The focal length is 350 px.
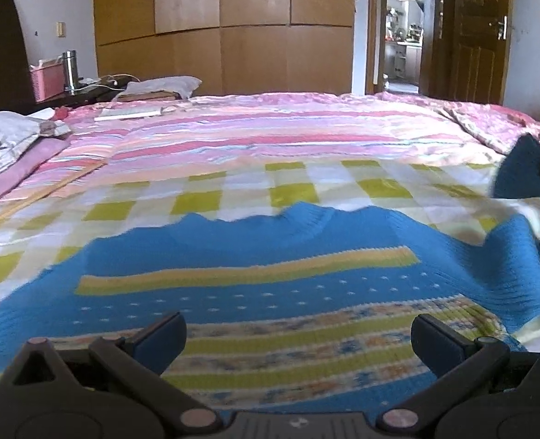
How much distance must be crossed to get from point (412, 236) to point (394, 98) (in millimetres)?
950

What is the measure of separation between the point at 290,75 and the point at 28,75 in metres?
1.531

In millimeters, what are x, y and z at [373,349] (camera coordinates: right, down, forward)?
(63, 80, 195)

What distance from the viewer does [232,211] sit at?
0.368 meters

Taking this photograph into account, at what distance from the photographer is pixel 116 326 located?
215mm

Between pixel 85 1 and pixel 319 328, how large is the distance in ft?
7.735

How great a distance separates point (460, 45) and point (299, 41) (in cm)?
149.4

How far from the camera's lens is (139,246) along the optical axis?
0.292 metres

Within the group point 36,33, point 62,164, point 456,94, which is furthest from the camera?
point 456,94

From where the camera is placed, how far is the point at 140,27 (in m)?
1.831

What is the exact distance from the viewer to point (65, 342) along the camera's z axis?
197 mm

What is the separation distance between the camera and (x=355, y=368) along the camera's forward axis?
0.183 m

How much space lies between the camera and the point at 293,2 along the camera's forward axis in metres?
1.821

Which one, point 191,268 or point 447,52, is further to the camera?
point 447,52

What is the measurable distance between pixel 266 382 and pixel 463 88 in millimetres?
2979

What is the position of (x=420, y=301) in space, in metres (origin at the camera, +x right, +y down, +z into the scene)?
(0.108, 0.059, 0.227)

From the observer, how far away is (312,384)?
0.177m

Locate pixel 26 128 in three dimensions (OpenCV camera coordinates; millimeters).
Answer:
(-554, -209, 616)

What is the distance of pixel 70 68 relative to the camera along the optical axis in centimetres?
118.3

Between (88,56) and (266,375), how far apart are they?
2292 millimetres

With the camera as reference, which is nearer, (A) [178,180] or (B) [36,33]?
(A) [178,180]

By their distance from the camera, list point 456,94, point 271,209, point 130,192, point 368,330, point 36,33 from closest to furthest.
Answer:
point 368,330, point 271,209, point 130,192, point 36,33, point 456,94

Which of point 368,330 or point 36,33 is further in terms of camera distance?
point 36,33
